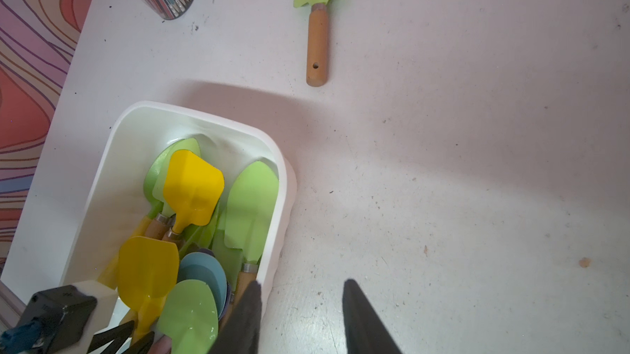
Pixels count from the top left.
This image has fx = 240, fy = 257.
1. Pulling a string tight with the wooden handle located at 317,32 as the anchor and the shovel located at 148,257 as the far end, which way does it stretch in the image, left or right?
left
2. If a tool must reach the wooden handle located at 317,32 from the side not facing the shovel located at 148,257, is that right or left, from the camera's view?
right
